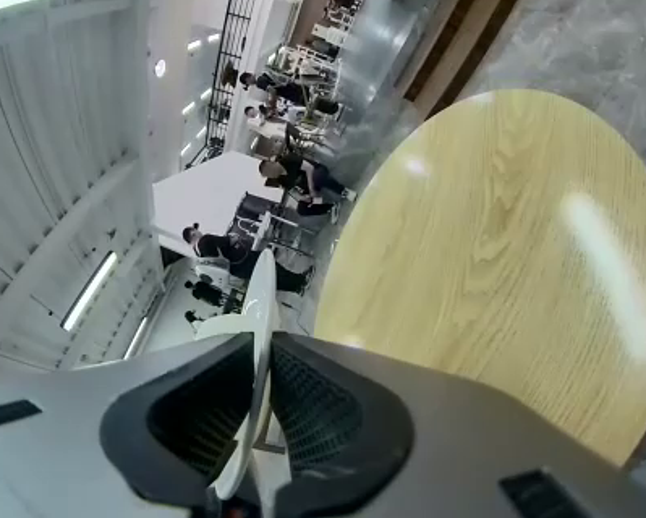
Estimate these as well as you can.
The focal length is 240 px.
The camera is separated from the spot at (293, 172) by 2.6 m.
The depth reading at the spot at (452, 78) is 1.3 m.
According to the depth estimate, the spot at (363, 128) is 2.2 m from the camera.
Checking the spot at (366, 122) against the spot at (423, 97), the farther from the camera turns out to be the spot at (366, 122).
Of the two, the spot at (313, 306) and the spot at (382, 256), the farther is the spot at (313, 306).
